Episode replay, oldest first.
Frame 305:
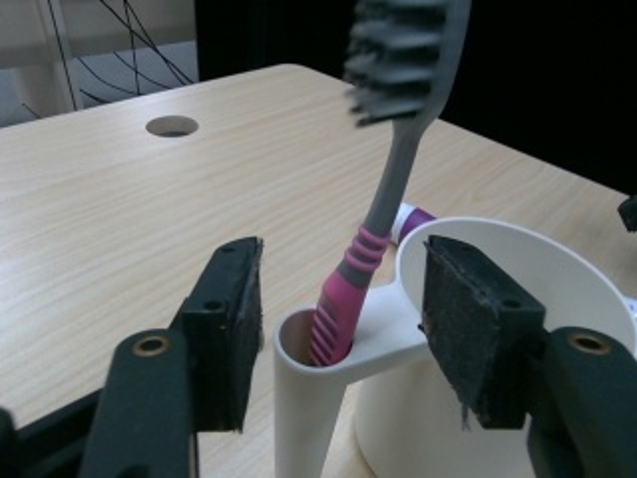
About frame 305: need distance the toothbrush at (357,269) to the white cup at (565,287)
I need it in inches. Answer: Approximately 4.2 inches.
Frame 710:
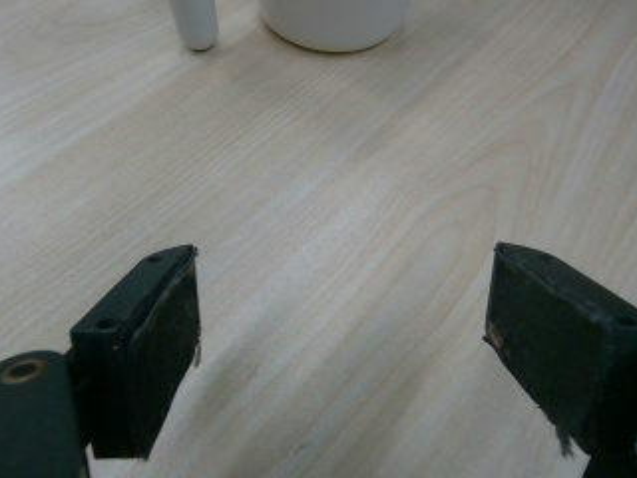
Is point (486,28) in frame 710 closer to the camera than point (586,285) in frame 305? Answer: No.
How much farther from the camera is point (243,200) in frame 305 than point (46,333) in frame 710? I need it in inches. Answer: 8.4 inches.
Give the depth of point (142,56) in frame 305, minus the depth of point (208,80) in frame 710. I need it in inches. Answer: 69.2 inches.
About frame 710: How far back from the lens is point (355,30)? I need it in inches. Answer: Approximately 7.3 inches.
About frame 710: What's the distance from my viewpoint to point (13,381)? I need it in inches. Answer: Approximately 2.4 inches.
